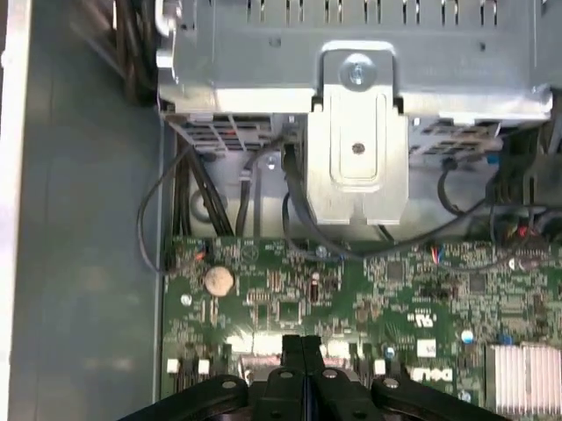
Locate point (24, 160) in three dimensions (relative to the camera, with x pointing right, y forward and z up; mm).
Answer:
(-81, 109, 17)

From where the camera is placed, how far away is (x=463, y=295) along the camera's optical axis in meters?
0.24

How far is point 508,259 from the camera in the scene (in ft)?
0.79

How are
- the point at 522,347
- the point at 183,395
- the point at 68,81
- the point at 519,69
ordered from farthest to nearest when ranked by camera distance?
the point at 522,347, the point at 519,69, the point at 68,81, the point at 183,395

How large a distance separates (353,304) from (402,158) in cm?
11.9

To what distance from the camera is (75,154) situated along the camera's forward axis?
0.14 metres

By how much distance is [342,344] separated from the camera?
0.790 feet

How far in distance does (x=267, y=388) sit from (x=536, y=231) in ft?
0.76

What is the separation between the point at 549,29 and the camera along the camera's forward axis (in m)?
0.16

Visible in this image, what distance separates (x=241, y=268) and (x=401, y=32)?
17.1 centimetres

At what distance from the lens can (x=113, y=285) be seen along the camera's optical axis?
0.18 metres

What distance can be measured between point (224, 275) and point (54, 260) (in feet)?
0.41

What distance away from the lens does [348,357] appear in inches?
9.45

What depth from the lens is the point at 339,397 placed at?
0.10m

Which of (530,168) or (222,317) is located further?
(222,317)

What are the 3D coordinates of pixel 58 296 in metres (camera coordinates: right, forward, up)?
(-0.082, 0.128, -0.030)

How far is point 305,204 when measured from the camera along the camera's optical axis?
0.569 ft

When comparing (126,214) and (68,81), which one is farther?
(126,214)

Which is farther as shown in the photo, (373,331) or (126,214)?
(373,331)

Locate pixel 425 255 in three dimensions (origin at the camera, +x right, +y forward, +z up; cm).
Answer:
(10.3, 24.3, -2.9)

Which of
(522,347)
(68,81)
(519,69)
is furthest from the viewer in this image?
(522,347)

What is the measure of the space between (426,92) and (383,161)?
0.135 feet
